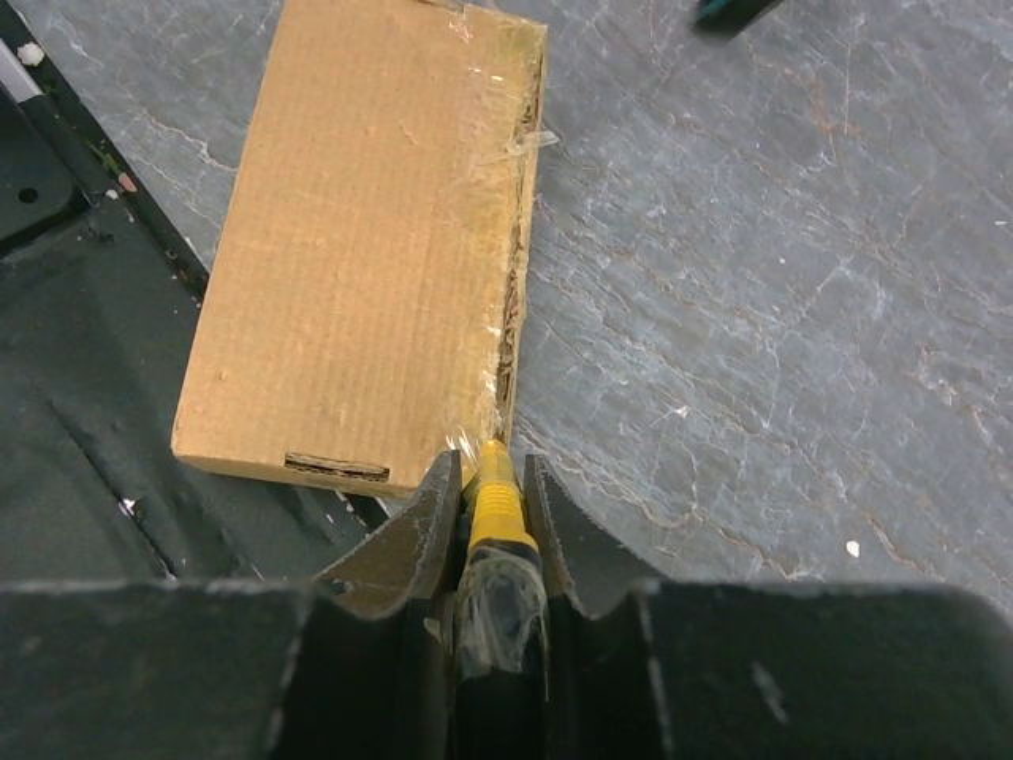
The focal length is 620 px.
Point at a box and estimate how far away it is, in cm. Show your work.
Pixel: (353, 355)
Edge pixels: (226, 223), (526, 265)
Size in the image = √((526 - 226)² + (265 - 223)²) = 303 px
Physical size ≈ 9.6 cm
Depth = focal length · physical size / size in the image = 620 · 9.6 / 303 = 19.6 cm
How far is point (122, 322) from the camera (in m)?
0.223
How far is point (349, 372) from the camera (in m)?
0.186
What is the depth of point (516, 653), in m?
0.078
